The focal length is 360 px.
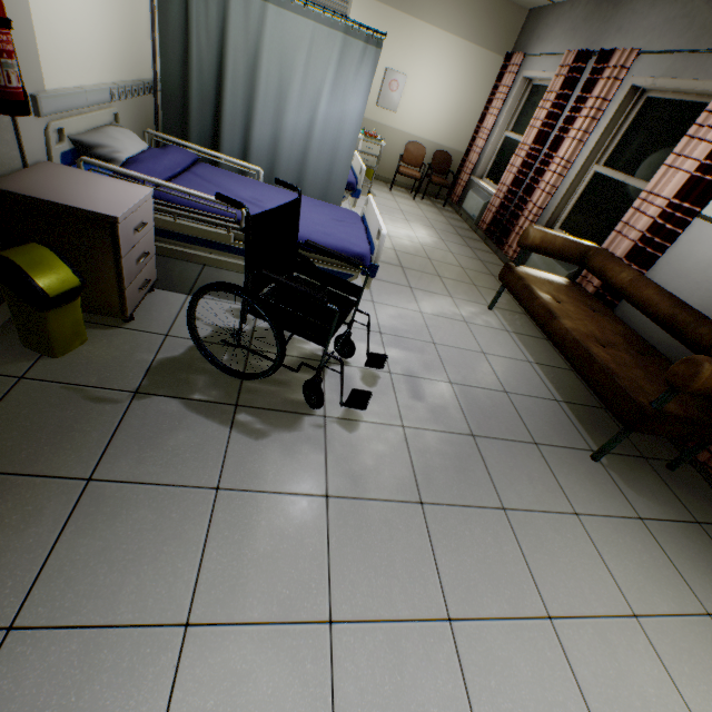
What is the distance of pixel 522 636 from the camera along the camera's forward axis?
1487 mm

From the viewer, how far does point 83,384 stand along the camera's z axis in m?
1.79

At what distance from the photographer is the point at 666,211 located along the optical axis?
3160mm

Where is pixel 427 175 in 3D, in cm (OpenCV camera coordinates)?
(151, -380, 749)

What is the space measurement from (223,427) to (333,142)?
3.03 meters

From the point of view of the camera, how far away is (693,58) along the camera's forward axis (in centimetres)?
336

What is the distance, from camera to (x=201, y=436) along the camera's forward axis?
176 cm

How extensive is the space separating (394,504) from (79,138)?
111 inches

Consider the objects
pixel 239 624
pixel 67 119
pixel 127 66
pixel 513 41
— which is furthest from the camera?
pixel 513 41

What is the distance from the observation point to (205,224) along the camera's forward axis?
237 centimetres

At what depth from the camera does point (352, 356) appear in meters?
2.51

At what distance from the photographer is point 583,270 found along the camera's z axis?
392 centimetres

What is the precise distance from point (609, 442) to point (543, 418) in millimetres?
432

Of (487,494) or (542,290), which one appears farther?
(542,290)

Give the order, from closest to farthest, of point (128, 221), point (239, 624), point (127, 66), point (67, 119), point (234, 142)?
1. point (239, 624)
2. point (128, 221)
3. point (67, 119)
4. point (127, 66)
5. point (234, 142)

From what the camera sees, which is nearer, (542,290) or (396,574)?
(396,574)

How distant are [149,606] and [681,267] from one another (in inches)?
173

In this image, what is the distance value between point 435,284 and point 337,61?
2298 mm

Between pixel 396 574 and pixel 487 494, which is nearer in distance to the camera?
pixel 396 574

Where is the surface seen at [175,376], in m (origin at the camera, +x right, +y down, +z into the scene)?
(-1.02, 0.12, 2.00)

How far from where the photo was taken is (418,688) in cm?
126

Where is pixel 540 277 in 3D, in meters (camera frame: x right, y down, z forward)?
(1.88, -0.80, 3.64)

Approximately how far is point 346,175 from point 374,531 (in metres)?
3.40
